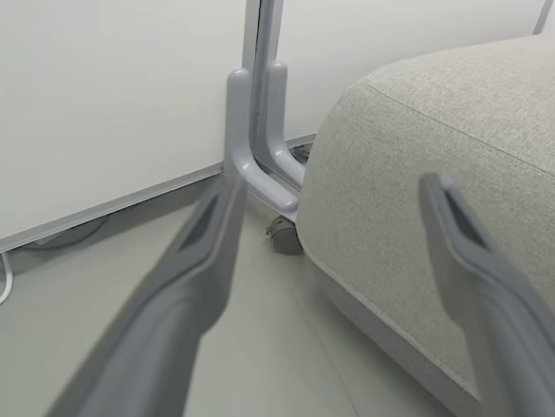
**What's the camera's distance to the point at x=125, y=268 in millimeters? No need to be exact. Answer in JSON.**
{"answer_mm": 703}

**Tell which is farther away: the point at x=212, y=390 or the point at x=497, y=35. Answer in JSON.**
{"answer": "point at x=497, y=35"}

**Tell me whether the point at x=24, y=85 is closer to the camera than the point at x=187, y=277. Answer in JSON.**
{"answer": false}

